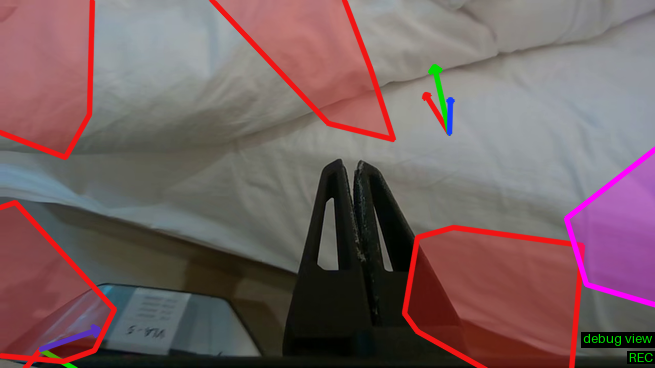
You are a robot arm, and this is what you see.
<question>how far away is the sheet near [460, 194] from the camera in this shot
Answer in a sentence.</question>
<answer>It's roughly 336 millimetres from the lens.</answer>
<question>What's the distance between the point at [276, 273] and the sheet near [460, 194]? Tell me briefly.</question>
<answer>Estimated: 583 millimetres.</answer>
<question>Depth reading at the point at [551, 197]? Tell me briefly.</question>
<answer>Close to 318 millimetres.</answer>
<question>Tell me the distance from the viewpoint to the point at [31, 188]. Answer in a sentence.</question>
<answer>It's 617 millimetres away.</answer>
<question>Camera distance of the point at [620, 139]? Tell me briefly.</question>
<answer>Roughly 337 millimetres.</answer>
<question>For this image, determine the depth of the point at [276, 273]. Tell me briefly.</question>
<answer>Around 814 millimetres.</answer>
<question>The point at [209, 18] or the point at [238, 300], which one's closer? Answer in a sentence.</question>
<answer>Pretty sure it's the point at [209, 18].</answer>
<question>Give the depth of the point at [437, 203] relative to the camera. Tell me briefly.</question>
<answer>345 millimetres, roughly.</answer>
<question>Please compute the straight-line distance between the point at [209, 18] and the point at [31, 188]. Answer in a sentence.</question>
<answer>They're about 555 millimetres apart.</answer>
